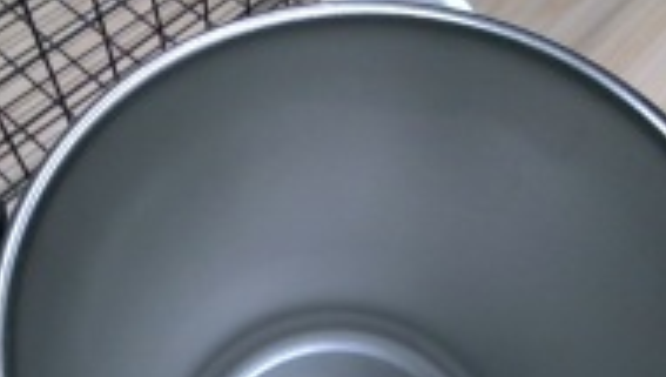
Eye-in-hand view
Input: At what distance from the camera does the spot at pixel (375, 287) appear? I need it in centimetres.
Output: 13.3 cm
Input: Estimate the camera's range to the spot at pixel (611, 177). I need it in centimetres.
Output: 10.0 cm
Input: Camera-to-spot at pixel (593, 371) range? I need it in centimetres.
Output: 10.7 cm
